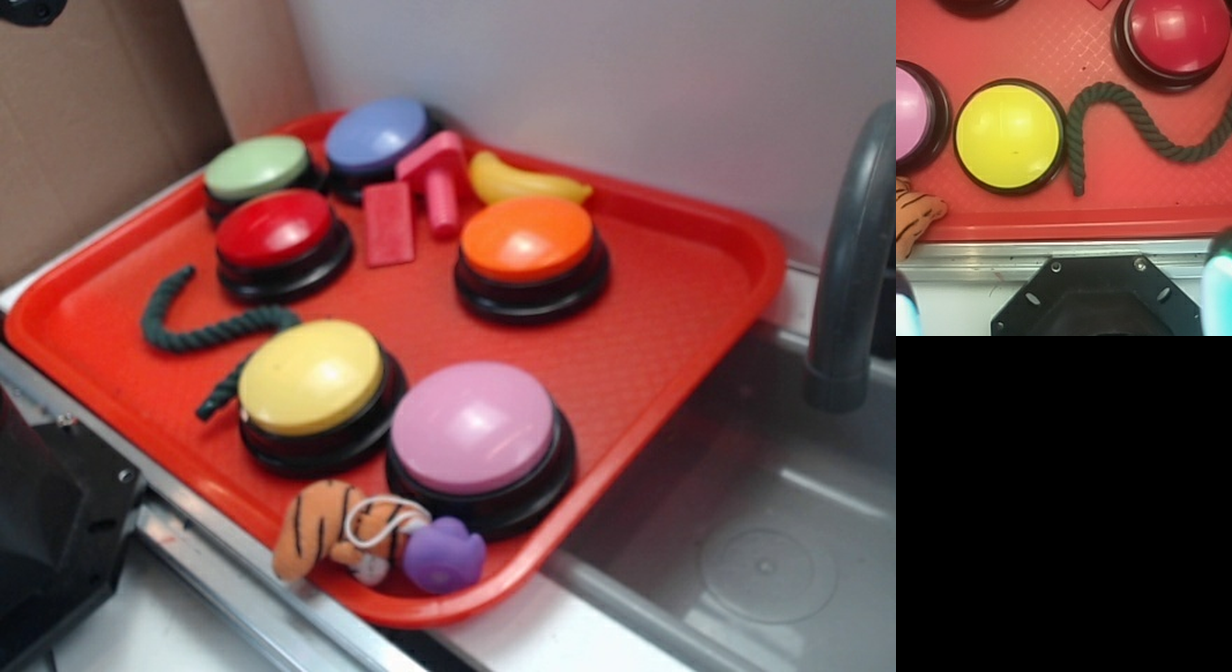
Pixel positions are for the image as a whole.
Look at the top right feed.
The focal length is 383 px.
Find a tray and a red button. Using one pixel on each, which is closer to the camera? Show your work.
Tray: pixel (1061, 44), depth ≈ 29.6 cm
Red button: pixel (1178, 24), depth ≈ 26.1 cm
Compare the depths: 26.1 < 29.6
Closer: red button
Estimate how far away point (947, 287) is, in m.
0.28
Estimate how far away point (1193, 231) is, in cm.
28.1
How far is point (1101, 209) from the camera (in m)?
0.29
